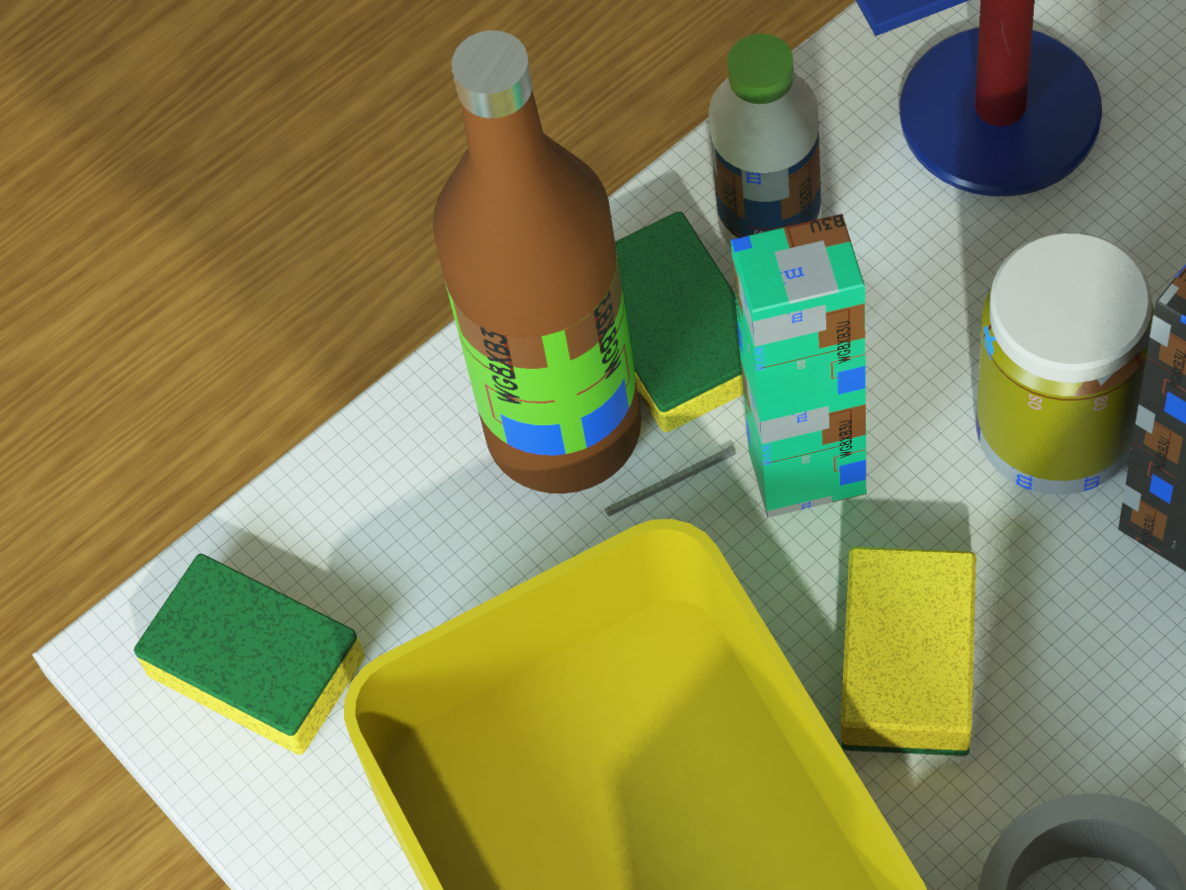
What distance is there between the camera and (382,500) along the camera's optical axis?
1.401m

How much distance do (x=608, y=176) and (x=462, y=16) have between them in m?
0.205

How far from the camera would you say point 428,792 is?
4.353 ft

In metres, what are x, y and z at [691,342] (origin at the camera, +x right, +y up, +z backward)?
(0.047, 0.049, -1.396)

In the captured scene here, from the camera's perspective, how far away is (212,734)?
1353mm

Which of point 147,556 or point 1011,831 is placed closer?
point 1011,831

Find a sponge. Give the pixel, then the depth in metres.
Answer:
(250, 653), 1.337 metres

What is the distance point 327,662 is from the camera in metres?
1.332

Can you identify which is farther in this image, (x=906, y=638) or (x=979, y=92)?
(x=979, y=92)

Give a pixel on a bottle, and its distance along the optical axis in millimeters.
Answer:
(764, 141), 1357 millimeters

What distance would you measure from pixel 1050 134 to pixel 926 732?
0.333 metres

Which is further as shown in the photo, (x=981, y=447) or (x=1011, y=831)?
(x=981, y=447)

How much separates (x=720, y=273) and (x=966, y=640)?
22.5cm

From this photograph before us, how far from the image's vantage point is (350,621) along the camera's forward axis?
137.3 centimetres

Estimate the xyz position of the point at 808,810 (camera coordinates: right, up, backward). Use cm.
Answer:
(9.6, -16.3, -130.7)

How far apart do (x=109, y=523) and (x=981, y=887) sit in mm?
1149

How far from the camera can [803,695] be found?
1.252 metres

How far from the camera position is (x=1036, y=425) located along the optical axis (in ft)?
4.303

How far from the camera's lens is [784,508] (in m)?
1.374
